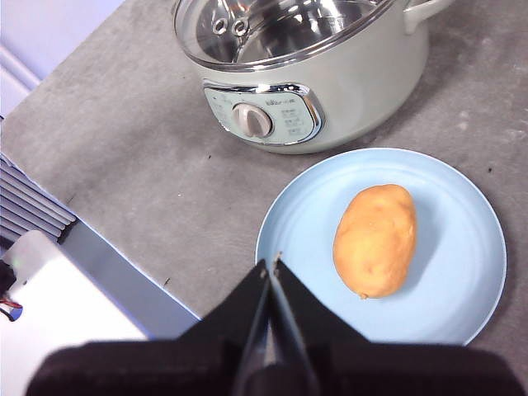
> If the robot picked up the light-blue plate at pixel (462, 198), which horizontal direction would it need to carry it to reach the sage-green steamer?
Left.
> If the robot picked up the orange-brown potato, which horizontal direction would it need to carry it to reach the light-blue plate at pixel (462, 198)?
Right.
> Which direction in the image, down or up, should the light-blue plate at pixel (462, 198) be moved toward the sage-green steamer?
Up.
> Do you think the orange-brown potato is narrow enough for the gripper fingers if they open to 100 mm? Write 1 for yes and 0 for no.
1
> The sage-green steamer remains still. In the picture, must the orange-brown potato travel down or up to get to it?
Up.
